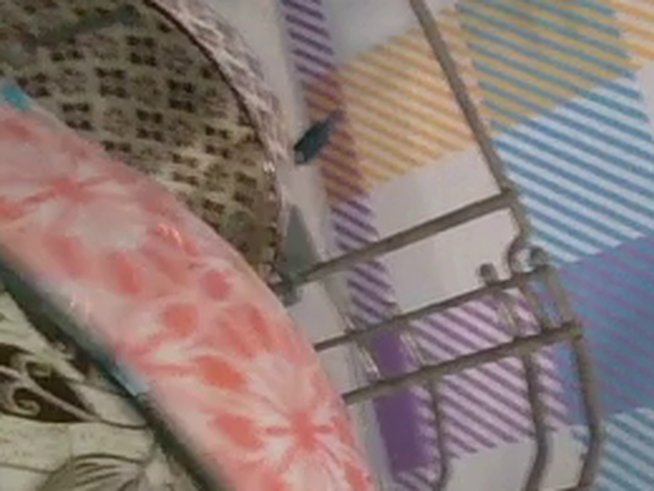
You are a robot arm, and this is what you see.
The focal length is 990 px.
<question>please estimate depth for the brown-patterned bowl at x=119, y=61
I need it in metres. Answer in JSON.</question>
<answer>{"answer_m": 0.263}</answer>
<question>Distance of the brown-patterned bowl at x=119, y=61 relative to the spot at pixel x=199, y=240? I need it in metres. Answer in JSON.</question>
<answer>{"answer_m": 0.182}</answer>
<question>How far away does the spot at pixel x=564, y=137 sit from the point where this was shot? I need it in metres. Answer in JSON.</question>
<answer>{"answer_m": 0.561}</answer>
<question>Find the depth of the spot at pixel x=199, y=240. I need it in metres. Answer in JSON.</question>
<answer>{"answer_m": 0.092}</answer>
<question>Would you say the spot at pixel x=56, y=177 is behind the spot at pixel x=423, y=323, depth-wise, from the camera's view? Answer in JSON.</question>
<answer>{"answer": false}</answer>
